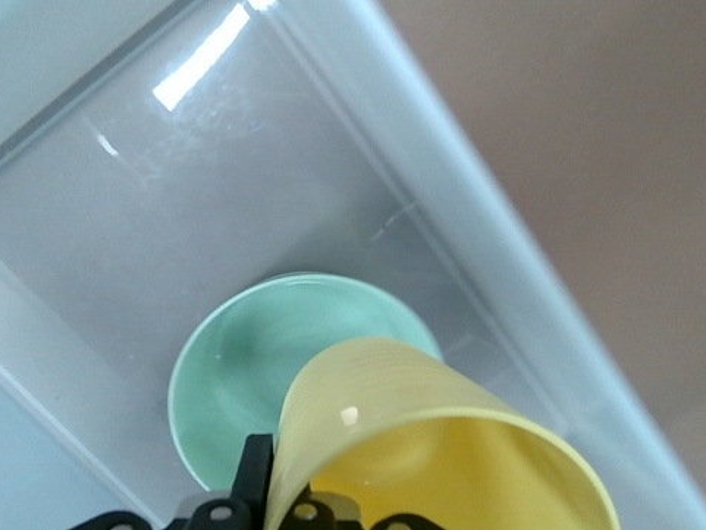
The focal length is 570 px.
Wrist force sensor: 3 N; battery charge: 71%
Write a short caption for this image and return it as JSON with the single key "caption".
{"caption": "Yellow cup held above a green container in a clear bin"}
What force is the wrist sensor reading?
3 N
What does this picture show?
A black gripper is holding a yellow cup over a clear plastic bin that has a mint-green cup or bowl in it.
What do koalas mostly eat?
Koalas mostly eat eucalyptus leaves.
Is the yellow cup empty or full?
It looks empty.
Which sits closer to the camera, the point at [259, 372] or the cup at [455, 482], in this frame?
cup
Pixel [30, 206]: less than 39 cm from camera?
yes
